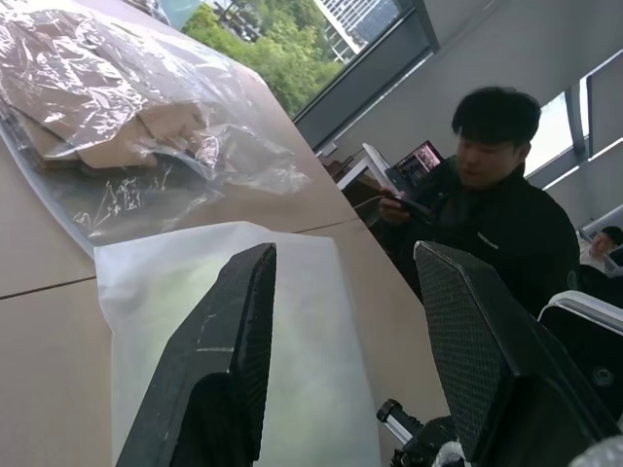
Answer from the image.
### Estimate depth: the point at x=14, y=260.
19.8 cm.

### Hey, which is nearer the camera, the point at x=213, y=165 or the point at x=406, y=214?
The point at x=213, y=165.

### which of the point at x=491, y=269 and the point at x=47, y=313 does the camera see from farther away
The point at x=47, y=313.

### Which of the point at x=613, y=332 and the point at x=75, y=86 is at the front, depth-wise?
The point at x=613, y=332.

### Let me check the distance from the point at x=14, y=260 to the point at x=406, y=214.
84.9 cm.

